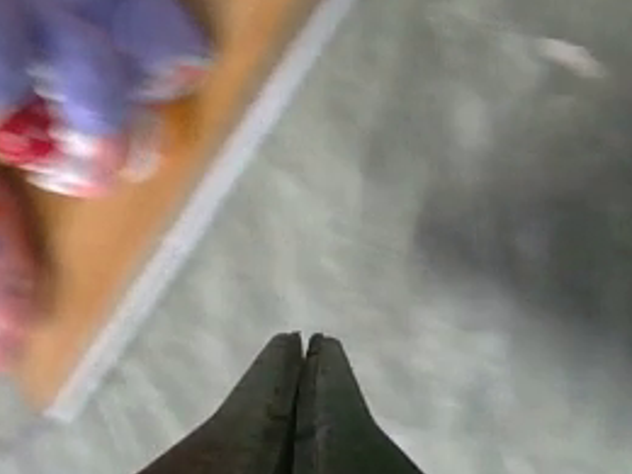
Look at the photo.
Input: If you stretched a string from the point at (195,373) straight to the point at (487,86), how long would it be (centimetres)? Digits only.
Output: 12.1
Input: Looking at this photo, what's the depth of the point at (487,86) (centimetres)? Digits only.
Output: 13.6
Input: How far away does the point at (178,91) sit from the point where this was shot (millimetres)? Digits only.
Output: 161
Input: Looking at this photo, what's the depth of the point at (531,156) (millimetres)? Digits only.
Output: 135
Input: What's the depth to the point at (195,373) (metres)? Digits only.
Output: 0.230
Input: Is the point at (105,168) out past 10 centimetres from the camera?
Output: yes
